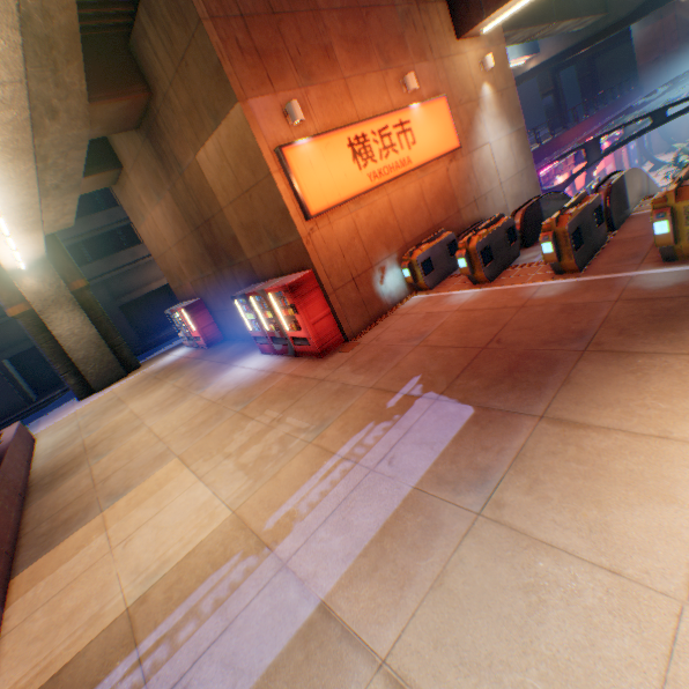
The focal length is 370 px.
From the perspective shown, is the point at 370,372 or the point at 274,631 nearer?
the point at 274,631

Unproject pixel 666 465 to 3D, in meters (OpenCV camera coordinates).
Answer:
(2.83, 1.06, 3.35)

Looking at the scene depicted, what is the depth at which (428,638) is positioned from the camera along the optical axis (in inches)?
115

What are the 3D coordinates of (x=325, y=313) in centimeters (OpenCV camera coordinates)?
(-48, -78, 918)

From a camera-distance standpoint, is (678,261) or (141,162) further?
(141,162)

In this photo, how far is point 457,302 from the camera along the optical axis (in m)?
8.79

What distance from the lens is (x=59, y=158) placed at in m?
8.71

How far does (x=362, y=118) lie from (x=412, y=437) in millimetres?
8505

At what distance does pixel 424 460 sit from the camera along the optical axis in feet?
15.1

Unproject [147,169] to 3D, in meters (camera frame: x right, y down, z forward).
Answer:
(-6.83, -6.07, 12.49)

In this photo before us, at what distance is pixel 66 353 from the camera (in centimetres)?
1676

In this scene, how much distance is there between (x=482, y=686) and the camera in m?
2.55

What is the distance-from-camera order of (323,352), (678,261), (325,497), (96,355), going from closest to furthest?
(325,497) → (678,261) → (323,352) → (96,355)

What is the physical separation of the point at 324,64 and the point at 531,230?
6.87 metres

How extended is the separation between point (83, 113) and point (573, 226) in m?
10.3

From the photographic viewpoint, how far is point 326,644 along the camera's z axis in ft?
10.4

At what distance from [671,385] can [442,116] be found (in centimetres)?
1043

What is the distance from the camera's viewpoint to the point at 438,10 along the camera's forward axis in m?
11.4

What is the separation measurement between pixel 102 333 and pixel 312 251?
14181mm

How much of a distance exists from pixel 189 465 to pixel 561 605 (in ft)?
20.5

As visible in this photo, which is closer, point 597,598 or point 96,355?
point 597,598

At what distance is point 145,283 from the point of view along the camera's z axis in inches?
1135

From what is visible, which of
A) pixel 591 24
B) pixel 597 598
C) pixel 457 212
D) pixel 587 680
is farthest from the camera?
pixel 591 24
